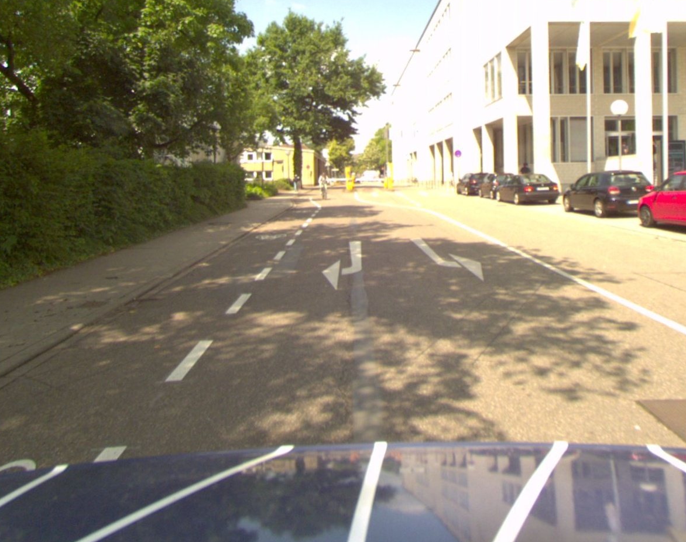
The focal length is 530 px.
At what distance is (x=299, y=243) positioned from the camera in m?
13.4

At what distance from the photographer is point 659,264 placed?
9065mm

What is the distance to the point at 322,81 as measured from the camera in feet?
159

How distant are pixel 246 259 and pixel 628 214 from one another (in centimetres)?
1310

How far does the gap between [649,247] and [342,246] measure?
22.0ft

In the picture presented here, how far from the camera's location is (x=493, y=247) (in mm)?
11195

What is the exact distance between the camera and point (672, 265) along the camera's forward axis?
357 inches

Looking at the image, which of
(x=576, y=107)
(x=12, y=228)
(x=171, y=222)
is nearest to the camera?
(x=12, y=228)

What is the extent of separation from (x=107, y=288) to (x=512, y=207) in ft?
59.7

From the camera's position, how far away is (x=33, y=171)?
8639mm

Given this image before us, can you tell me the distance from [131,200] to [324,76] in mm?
43811

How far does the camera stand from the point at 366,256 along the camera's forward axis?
10726 millimetres

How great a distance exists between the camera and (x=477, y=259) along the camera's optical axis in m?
9.82

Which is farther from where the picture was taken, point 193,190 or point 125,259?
point 193,190

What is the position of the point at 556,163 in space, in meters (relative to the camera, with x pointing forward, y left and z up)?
(31.14, -13.16, 6.54)

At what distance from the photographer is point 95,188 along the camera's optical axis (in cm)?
1097

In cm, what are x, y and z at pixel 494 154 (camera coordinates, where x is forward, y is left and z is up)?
(3646, -1086, 826)

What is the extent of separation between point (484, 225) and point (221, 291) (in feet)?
31.8

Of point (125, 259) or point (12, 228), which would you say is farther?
point (125, 259)

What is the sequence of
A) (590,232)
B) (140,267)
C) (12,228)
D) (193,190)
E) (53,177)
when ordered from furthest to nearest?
(193,190) → (590,232) → (140,267) → (53,177) → (12,228)

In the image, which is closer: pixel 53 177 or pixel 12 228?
pixel 12 228

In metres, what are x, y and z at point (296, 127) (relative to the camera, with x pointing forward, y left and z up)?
(50.56, 4.42, 13.91)

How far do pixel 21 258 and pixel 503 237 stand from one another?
9792mm
